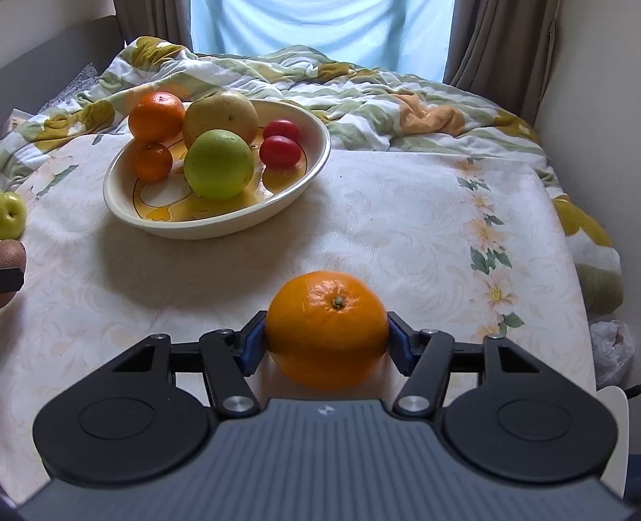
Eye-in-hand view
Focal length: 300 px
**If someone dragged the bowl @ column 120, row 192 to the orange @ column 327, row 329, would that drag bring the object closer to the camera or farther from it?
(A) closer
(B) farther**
A

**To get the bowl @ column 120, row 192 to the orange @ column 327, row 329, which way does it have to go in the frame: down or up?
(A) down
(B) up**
A

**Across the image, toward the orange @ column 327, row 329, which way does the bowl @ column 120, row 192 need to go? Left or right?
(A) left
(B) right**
B

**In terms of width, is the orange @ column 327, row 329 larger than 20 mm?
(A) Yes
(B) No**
A

